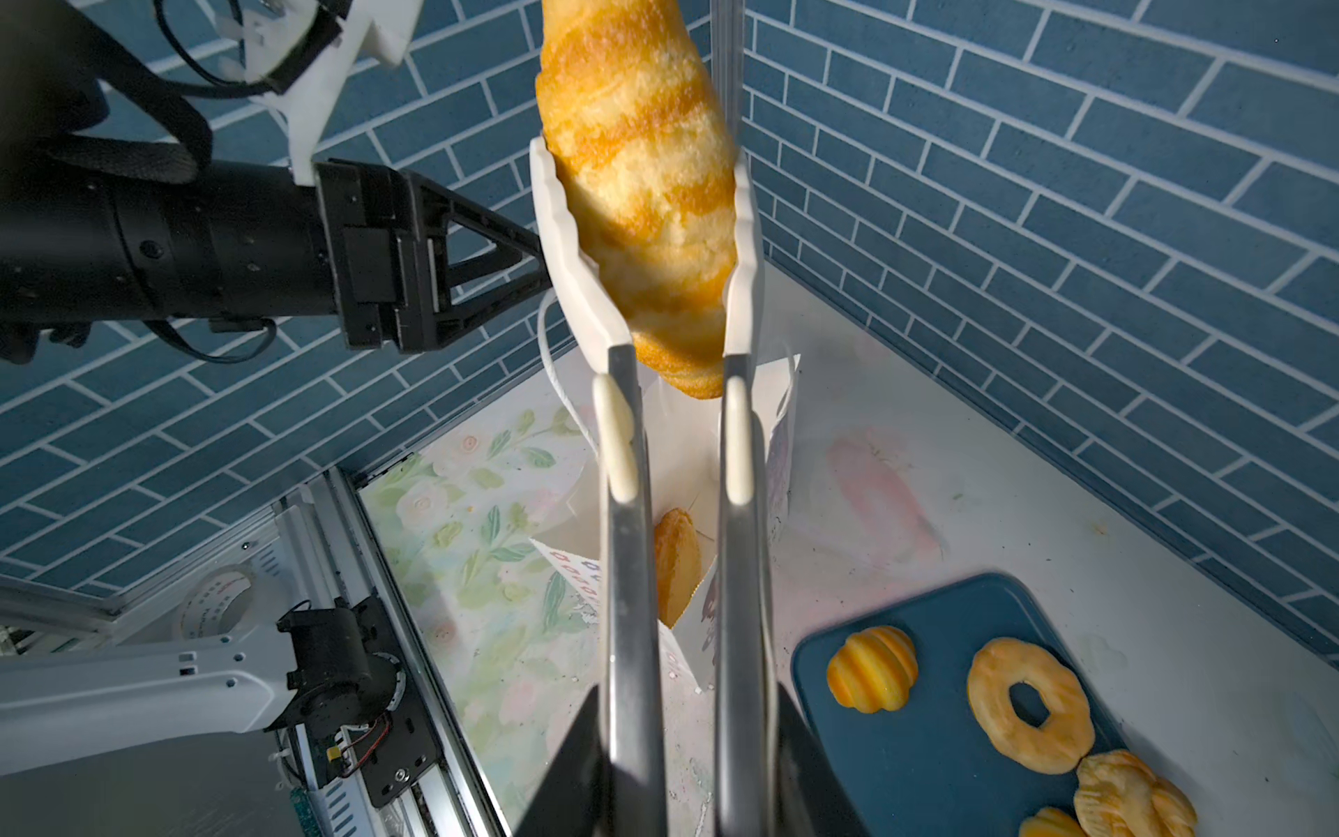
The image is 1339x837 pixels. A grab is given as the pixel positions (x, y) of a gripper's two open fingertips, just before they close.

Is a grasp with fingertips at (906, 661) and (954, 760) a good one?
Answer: No

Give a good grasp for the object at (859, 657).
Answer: [[861, 621], [883, 724]]

